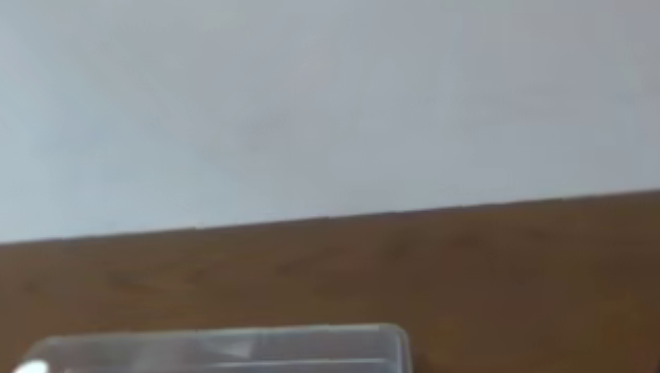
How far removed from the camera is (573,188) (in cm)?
85.5

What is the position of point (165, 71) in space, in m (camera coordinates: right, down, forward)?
(-0.199, -0.139, 0.808)

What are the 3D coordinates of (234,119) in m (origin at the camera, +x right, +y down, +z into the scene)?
(-0.118, -0.083, 0.832)

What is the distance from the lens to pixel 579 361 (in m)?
0.630

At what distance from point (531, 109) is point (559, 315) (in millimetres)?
252

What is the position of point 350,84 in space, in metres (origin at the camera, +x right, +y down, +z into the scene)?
(0.025, -0.123, 0.803)

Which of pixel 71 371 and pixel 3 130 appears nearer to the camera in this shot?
pixel 71 371

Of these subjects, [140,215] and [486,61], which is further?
[140,215]

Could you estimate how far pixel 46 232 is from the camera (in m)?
0.928

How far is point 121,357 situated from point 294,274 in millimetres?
254

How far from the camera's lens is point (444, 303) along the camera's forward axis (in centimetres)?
72.3

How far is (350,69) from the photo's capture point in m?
0.794

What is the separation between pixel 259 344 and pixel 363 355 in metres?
0.086

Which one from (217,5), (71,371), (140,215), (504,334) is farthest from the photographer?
(140,215)

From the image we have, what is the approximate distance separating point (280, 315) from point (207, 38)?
328 mm

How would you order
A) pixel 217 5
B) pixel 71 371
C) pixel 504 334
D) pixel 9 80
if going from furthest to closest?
pixel 9 80 > pixel 217 5 > pixel 504 334 > pixel 71 371

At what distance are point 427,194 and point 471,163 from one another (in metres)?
0.069

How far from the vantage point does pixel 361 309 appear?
0.729 m

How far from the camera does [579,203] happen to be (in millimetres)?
853

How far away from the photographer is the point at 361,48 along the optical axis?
781 mm

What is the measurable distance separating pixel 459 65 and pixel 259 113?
247 millimetres

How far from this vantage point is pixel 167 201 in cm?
89.3

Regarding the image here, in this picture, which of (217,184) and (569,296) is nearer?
(569,296)
